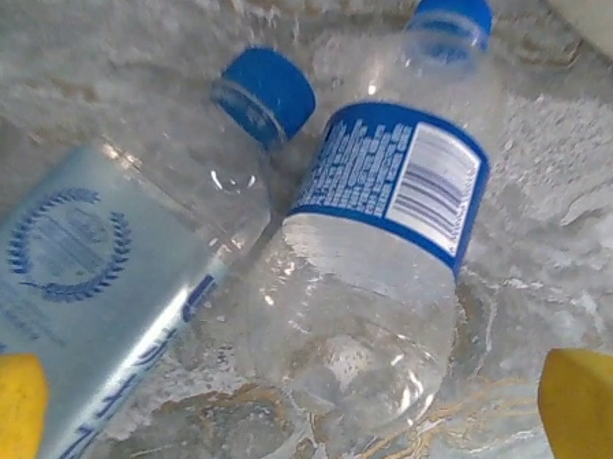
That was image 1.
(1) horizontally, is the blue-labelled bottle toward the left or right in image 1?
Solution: Left.
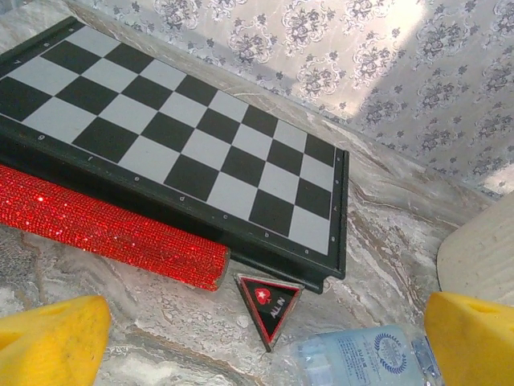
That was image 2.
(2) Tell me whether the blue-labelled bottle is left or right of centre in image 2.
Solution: Right.
